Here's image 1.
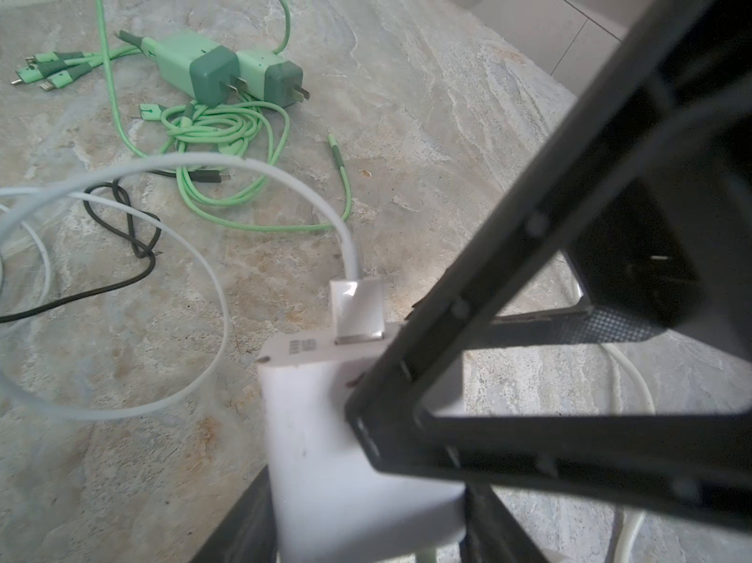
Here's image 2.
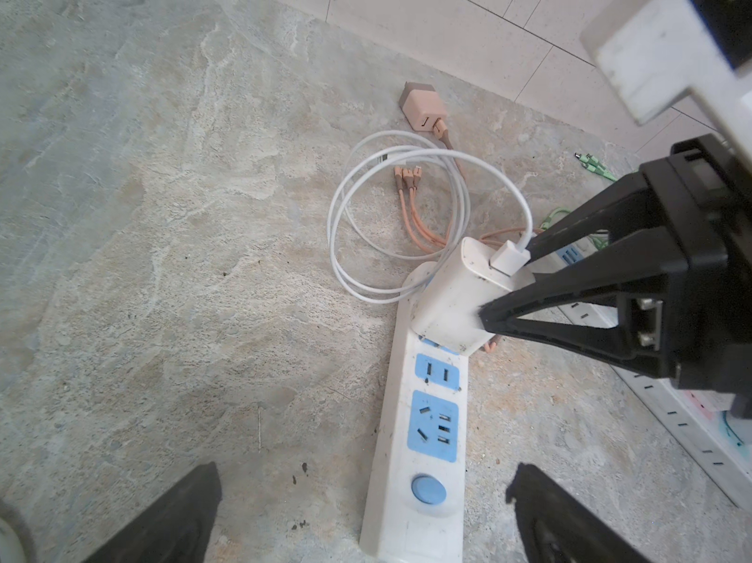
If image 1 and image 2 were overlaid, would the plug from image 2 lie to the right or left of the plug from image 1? right
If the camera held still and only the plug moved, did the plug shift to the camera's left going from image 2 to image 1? yes
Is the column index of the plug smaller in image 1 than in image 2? yes
